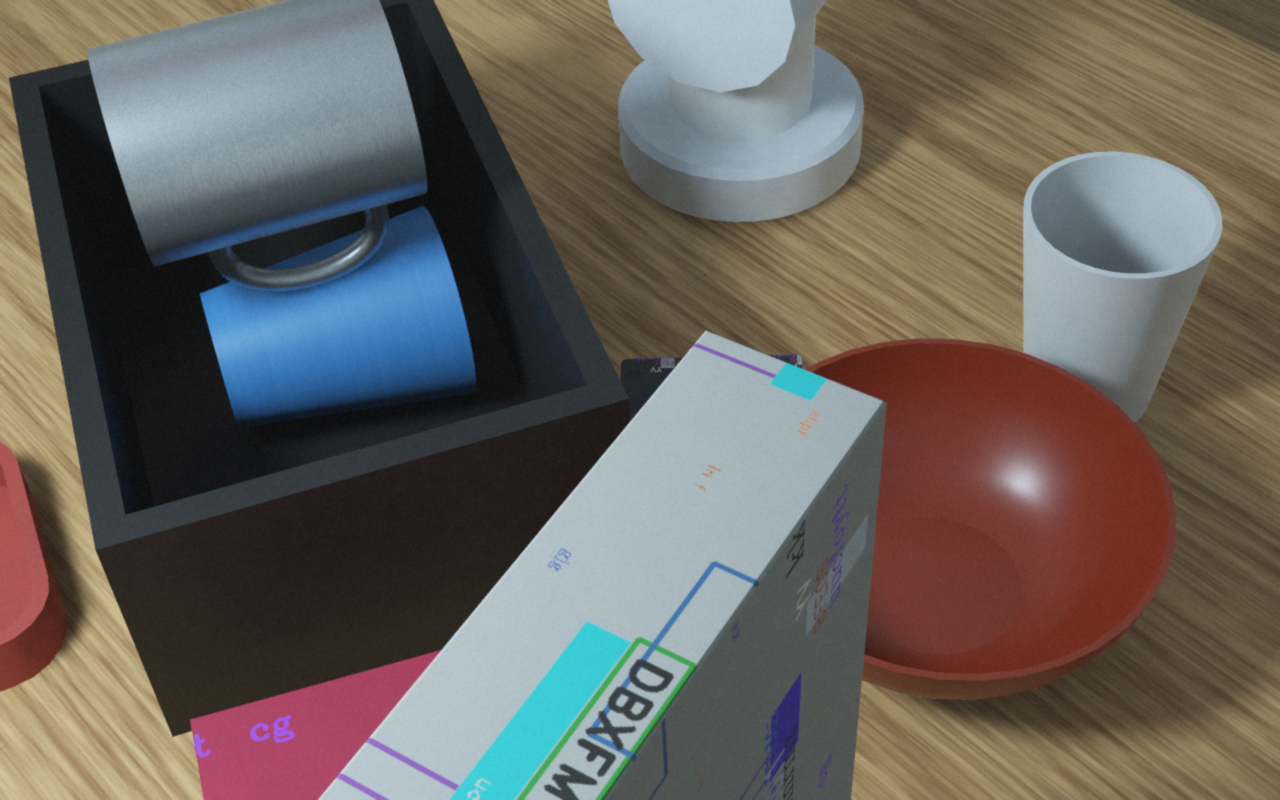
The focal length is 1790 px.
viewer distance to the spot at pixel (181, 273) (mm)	906
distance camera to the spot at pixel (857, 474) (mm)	439
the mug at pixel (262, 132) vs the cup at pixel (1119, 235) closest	mug
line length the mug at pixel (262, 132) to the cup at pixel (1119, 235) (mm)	380
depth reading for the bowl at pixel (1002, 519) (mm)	772
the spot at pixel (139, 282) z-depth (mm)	903
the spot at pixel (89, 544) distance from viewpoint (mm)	790
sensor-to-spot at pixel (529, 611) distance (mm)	398
